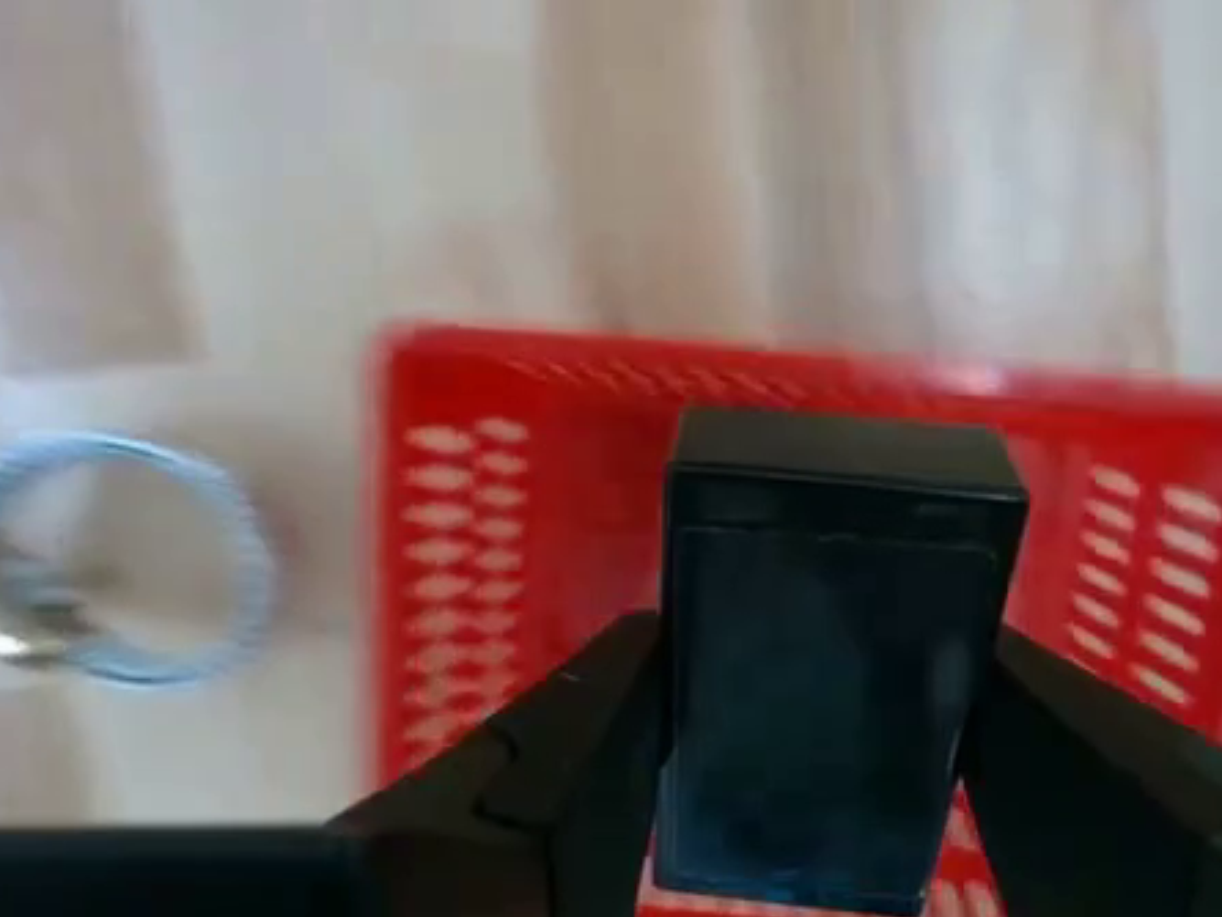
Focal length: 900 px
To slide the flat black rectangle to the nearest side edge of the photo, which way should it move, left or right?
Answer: Right.
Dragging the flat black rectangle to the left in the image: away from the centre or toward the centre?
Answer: Toward the centre.
